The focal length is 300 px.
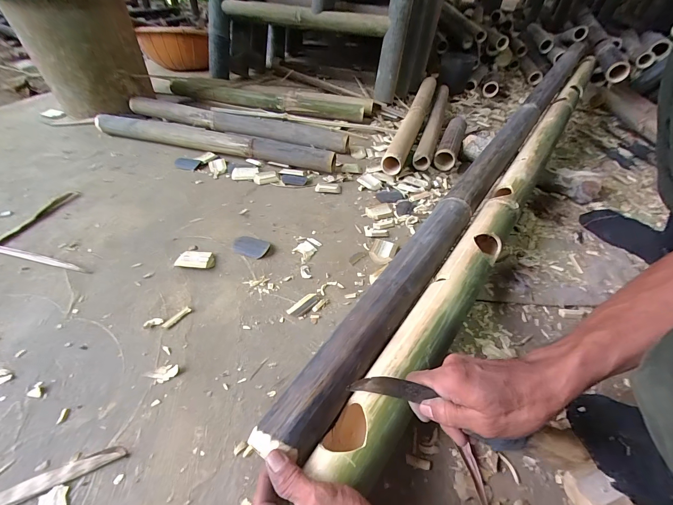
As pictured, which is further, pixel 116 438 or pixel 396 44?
pixel 396 44

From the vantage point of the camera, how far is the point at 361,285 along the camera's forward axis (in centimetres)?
53.6

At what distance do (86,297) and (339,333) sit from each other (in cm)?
41.4

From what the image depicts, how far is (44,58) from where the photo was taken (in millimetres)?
758

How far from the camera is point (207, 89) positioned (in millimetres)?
976

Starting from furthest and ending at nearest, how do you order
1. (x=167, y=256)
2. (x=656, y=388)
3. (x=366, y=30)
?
1. (x=366, y=30)
2. (x=167, y=256)
3. (x=656, y=388)

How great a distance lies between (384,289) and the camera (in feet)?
1.40

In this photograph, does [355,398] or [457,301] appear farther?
[457,301]

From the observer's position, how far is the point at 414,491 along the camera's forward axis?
0.34 meters

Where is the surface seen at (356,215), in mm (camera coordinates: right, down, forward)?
(45, -81, 662)

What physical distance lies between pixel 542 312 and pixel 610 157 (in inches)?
29.11

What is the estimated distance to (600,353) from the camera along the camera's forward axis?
0.896ft

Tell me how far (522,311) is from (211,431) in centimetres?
51.2

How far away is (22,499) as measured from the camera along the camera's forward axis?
1.022ft

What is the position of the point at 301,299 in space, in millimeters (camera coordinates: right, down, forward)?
(-60, 78, 509)

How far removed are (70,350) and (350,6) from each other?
1.27 m

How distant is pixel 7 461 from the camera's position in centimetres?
33.5

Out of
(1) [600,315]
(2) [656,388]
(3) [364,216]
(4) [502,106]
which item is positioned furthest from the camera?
(4) [502,106]

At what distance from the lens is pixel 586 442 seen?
375 millimetres

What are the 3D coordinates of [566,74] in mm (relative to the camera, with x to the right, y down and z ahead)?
(753, -582, 989)

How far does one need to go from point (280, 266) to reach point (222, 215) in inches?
7.56

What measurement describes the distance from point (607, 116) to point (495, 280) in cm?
110.8

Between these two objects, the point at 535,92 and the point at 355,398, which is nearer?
the point at 355,398
